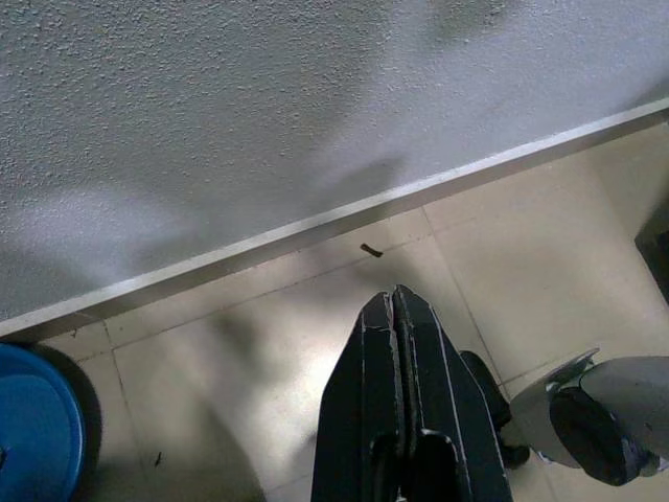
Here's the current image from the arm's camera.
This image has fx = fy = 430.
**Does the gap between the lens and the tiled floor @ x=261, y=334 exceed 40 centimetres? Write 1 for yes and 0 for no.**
1

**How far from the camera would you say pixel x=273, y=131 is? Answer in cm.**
Its depth is about 35.9 centimetres.

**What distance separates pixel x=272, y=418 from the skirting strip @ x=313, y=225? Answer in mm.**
305 millimetres or so.

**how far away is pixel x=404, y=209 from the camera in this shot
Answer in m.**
The camera is 0.740 metres from pixel x=404, y=209.

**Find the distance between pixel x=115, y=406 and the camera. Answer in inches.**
It's about 24.7 inches away.

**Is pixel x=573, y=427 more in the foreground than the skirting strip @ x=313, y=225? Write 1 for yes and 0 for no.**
1

